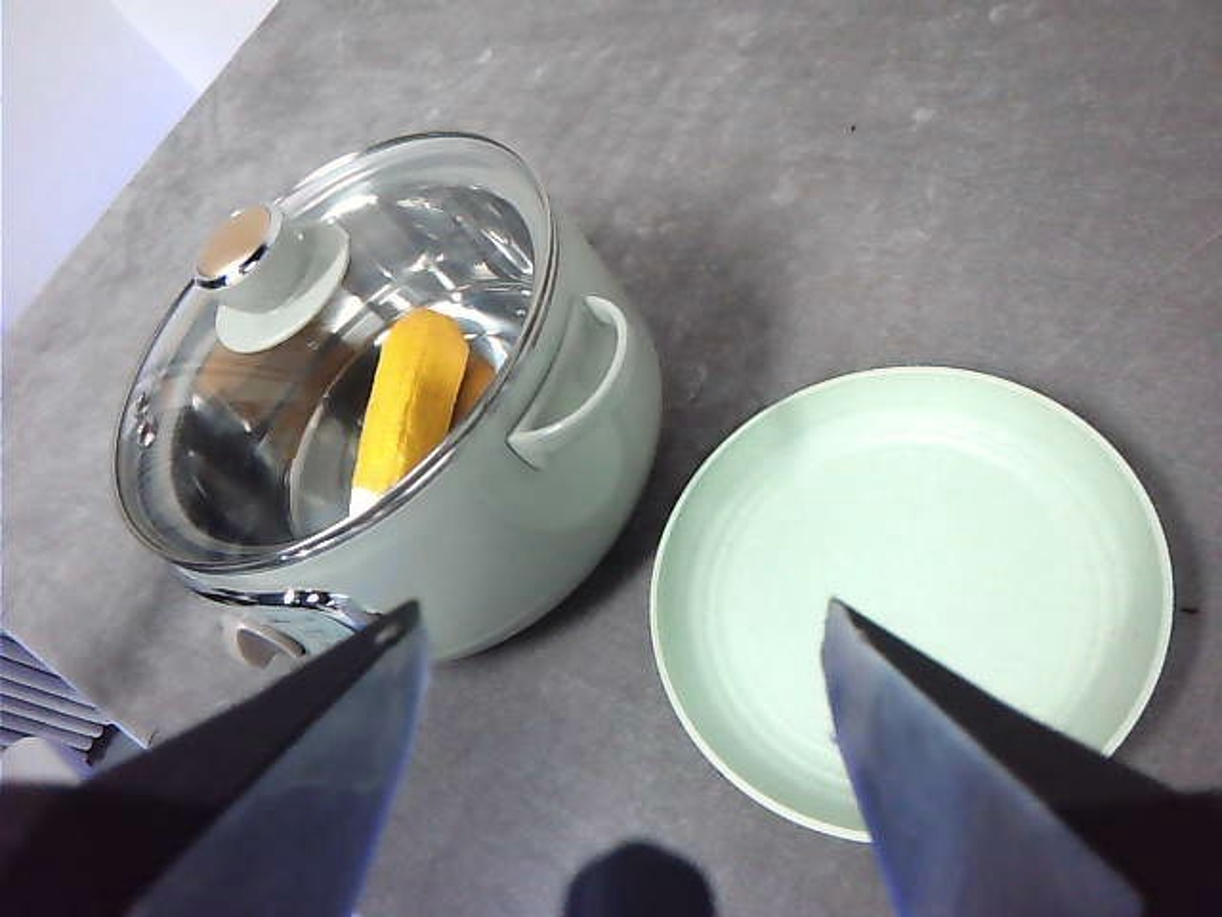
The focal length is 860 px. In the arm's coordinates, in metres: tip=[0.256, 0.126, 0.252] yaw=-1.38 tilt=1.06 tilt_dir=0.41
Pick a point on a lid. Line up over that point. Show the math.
Lid: at (289, 383)
Where the gripper would land: (861, 905)
Error right in the picture ≈ -0.260 m
Error up in the picture ≈ 0.262 m
Picture right, in the arm's axes = (cos(yaw), sin(yaw)) = (cos(-1.38), sin(-1.38)) = (0.190, -0.982)
Picture up, in the arm's axes = (-sin(yaw), cos(yaw)) = (0.982, 0.190)
Move = error right × picture right + error up × picture up = -0.260 × (0.190, -0.982) + 0.262 × (0.982, 0.190) = (0.208, 0.305) m
Target = tip + move = (0.256, 0.126) + (0.208, 0.305) = (0.464, 0.431) m
Length of the move = √(0.208² + 0.305²) = 0.369 m
Lined up to begin with (within 0.02 m)? 0.369 ≥ 0.02, so no
